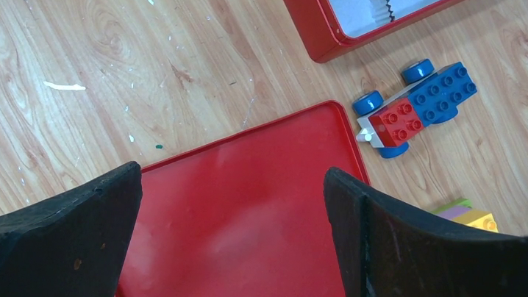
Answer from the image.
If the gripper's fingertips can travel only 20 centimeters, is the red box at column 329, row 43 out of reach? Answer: No.
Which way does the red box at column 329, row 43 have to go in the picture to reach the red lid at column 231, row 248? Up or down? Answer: Down.
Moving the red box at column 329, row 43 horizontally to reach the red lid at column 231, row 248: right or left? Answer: Left.
